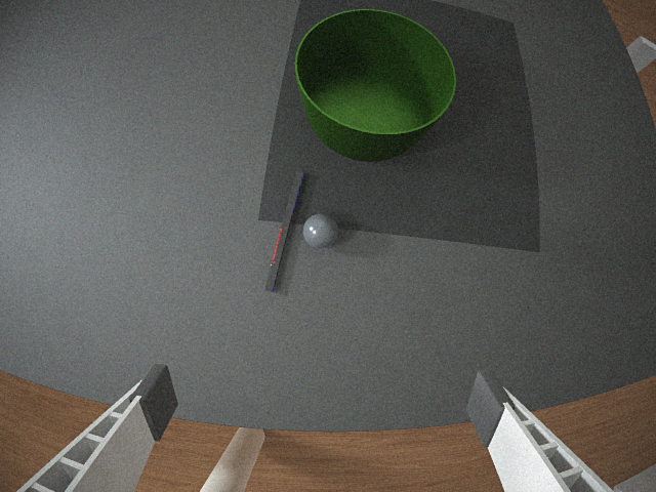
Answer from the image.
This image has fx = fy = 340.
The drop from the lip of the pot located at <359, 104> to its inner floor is 9.7cm.
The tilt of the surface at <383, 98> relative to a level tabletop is 0°.
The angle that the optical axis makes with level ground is 83°.
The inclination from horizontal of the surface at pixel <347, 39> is 84°.
